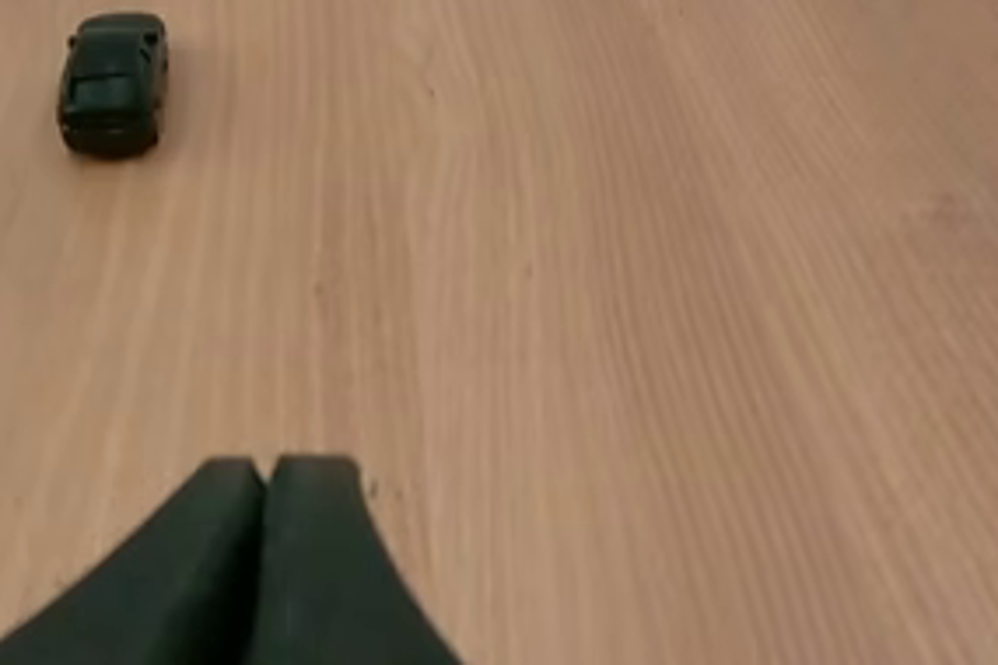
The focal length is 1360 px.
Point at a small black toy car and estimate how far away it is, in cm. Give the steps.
Location: (120, 54)
Opposite edges: (61, 85), (166, 85)
Span in pixels = 166 - 61 = 105 px
True span ≈ 2.9 cm
Depth = focal length * true span / span in pixels = 1360 * 2.9 / 105 = 37.6 cm
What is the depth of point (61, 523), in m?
0.278
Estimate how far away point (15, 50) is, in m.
0.437
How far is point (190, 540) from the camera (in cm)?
9.5
